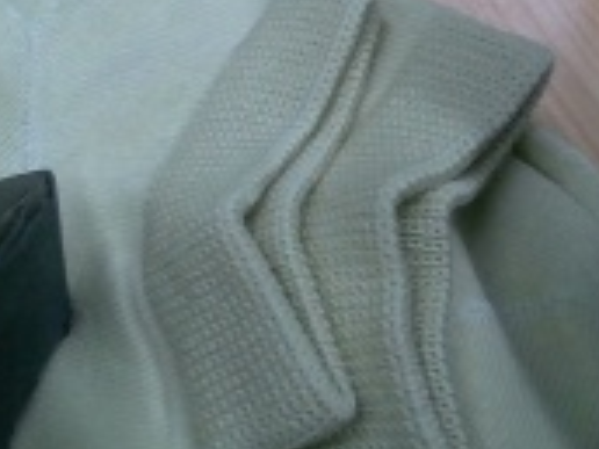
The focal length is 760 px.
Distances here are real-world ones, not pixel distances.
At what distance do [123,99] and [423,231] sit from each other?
52mm

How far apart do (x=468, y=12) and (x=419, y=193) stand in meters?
0.047

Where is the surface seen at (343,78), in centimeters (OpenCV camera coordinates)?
(0.6, -2.0, 10.4)

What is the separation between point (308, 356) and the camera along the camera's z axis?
0.086m

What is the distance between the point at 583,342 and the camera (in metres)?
0.098

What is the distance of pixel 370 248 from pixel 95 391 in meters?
0.035

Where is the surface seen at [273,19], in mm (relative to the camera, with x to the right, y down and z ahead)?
(-4, -31, 112)

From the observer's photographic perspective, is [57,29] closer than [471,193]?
No

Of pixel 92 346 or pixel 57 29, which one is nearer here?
pixel 92 346

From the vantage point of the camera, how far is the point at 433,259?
0.091 meters

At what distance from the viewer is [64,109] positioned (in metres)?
0.116

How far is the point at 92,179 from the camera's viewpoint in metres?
0.109

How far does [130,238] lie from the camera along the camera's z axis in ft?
0.308

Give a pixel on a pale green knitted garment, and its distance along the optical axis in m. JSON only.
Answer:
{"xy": [255, 245], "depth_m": 0.093}

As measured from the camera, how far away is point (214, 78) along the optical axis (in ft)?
0.371

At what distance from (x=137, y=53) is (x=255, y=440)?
0.063 m

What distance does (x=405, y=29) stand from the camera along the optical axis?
0.356 feet
